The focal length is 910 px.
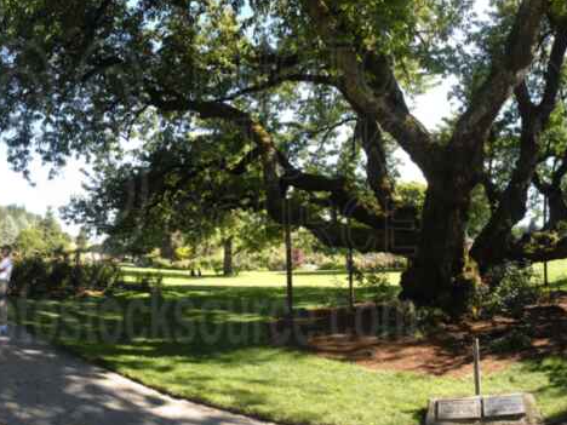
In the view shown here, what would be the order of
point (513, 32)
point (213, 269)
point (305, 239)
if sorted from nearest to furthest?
point (513, 32), point (305, 239), point (213, 269)

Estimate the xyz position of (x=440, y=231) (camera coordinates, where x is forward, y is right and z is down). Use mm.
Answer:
(15701, 2480, 324)

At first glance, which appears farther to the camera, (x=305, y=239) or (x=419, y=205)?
(x=305, y=239)

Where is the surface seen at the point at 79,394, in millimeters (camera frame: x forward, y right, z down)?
(10101, -2363, 2065)

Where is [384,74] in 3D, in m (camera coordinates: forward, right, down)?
(15.07, 1.51, -2.23)

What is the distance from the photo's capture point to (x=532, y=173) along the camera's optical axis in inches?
719

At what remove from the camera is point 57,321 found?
16.6 metres

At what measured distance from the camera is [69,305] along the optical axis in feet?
66.0

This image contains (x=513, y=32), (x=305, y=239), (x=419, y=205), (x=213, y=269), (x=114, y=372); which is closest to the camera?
(x=114, y=372)

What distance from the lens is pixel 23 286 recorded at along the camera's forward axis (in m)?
22.9

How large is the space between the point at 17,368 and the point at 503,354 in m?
6.77

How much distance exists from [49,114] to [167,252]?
73.0ft

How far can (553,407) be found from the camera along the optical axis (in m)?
10.3

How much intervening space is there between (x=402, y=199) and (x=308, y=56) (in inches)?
155

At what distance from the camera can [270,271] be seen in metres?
40.7

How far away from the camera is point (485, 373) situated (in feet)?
40.2

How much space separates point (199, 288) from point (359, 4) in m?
15.1

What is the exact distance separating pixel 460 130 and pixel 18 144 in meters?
7.51

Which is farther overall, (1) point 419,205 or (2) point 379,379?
(1) point 419,205

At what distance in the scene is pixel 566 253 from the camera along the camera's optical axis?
17798mm

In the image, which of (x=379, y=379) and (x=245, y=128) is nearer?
(x=379, y=379)

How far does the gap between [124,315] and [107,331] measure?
2610 mm

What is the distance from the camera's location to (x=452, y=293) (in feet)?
53.1
